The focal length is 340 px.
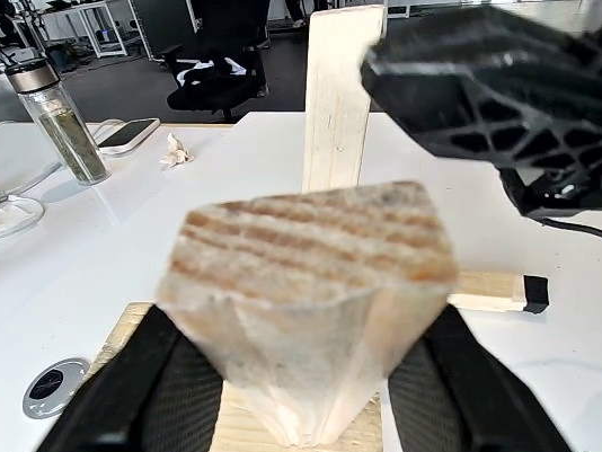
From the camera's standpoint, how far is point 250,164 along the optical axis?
490 millimetres

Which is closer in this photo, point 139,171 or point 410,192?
point 410,192

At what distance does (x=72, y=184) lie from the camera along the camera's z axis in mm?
484

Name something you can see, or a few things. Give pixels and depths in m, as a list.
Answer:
- black-capped bar (486, 290): 0.264 m

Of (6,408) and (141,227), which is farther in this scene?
(141,227)

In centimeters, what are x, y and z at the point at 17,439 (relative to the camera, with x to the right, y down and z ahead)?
(-19.5, 14.6, 21.7)

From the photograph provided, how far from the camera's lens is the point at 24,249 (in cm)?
38.0

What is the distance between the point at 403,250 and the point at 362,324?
15 millimetres

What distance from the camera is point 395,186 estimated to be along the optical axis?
0.07 m

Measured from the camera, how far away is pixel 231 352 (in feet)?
0.21

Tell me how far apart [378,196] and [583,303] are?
0.30m

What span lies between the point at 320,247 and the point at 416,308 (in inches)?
0.79

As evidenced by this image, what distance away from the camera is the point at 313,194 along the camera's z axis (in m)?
0.07

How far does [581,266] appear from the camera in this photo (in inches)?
11.88

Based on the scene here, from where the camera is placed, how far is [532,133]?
0.08 m

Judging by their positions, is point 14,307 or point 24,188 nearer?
point 14,307

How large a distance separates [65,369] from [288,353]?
0.916ft

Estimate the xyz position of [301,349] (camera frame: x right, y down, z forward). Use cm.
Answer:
(0.0, 2.3, 6.2)
